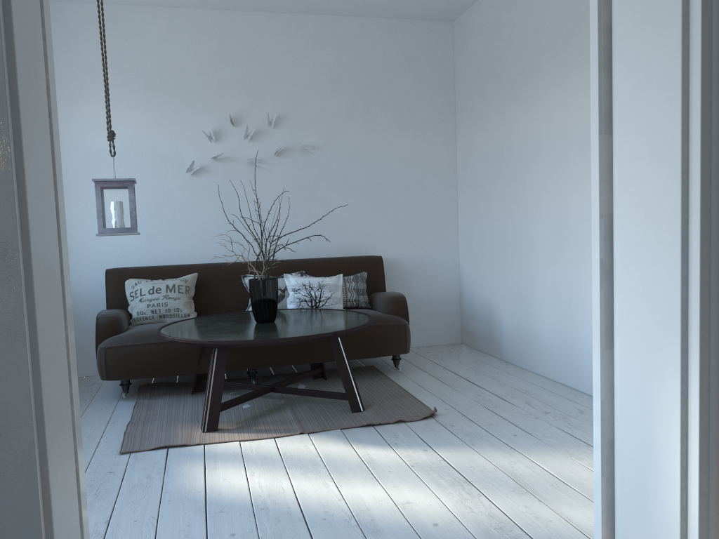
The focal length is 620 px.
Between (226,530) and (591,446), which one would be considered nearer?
(226,530)

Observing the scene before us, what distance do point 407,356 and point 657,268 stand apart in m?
3.73

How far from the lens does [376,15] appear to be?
5.16 meters

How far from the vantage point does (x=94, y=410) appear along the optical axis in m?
3.84

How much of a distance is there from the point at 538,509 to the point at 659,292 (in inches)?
46.4

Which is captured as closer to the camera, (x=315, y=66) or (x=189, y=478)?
(x=189, y=478)

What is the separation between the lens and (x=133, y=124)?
4.78 m

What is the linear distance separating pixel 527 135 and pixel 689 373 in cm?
318

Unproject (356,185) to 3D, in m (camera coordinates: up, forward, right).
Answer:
(0.80, 5.25, -0.03)

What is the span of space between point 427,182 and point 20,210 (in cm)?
459

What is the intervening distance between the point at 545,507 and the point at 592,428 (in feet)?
3.23

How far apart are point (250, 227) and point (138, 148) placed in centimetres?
103

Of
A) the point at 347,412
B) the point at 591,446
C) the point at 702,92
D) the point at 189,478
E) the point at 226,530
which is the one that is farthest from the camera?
the point at 347,412

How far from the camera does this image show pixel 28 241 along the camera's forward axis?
40.5 inches

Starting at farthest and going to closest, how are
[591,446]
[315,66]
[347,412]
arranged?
1. [315,66]
2. [347,412]
3. [591,446]

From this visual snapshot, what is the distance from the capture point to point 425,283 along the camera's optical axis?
546 cm

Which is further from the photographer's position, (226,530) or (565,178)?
(565,178)

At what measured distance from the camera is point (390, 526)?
2.20 meters

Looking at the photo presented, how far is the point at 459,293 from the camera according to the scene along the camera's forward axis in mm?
5553

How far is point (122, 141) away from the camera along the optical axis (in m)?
4.76

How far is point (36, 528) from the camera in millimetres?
987

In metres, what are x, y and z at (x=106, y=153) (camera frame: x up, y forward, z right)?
(0.97, 4.74, -1.93)

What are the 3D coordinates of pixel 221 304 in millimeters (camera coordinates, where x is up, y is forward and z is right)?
(-183, 4737, -1050)
